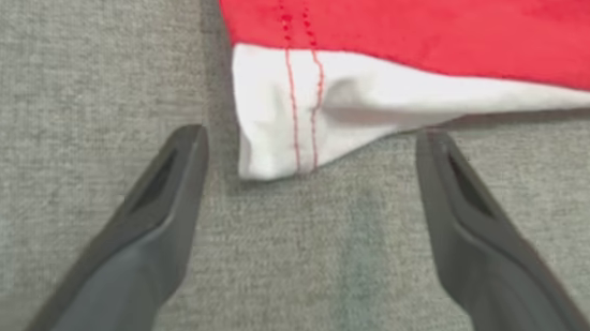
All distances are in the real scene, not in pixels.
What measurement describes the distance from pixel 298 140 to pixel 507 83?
56 millimetres

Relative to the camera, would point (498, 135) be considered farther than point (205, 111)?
Yes

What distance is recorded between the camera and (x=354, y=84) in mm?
100

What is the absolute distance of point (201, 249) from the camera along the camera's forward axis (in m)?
0.10

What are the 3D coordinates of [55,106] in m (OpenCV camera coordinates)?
(-0.045, -0.011, 0.097)

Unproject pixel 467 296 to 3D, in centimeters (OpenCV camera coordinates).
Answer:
(2.6, 1.9, 8.0)

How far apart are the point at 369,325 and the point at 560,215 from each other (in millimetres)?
61

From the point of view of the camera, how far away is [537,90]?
12.4cm

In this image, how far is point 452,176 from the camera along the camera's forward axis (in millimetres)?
89

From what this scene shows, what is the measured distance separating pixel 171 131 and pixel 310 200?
0.03m

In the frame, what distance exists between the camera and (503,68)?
121 mm

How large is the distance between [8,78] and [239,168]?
4.6cm

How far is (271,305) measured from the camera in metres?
0.10

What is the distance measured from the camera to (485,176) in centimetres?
12.9

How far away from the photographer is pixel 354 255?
0.368 ft

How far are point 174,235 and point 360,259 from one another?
0.05m

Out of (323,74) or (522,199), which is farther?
(522,199)

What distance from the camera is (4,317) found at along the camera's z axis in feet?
0.29

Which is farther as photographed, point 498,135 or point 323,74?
point 498,135

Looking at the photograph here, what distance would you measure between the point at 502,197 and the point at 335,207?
1.80 inches

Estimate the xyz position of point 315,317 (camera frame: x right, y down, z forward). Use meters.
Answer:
(0.004, 0.030, 0.107)
